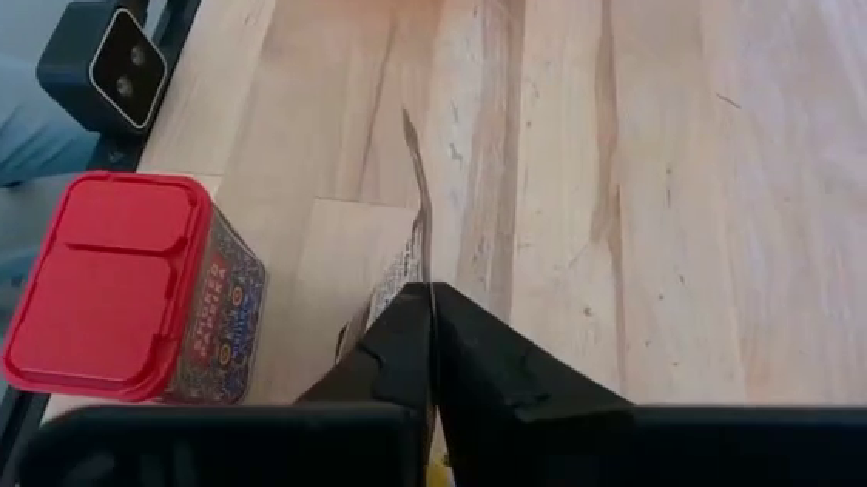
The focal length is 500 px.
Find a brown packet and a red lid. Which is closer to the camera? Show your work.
Brown packet: at (409, 268), depth ≈ 21.8 cm
Red lid: at (97, 327), depth ≈ 13.3 cm
Compare the depths: 13.3 < 21.8
Closer: red lid
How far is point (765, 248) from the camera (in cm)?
21.7
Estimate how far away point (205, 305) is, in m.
0.157
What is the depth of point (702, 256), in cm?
21.7
